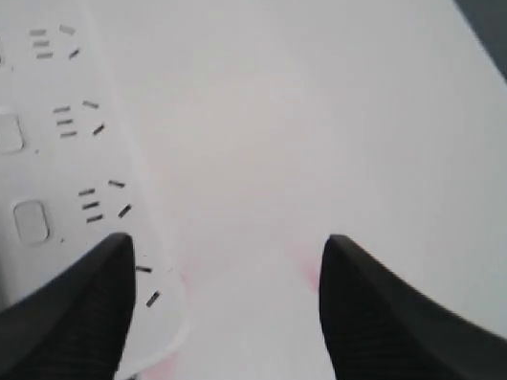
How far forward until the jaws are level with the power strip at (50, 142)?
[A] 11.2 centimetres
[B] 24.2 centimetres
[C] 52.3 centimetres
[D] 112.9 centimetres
[A]
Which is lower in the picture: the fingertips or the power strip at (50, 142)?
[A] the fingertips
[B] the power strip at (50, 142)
[A]
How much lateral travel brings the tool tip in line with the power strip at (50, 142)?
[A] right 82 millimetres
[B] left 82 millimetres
[B]
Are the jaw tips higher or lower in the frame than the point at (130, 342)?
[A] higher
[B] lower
[A]
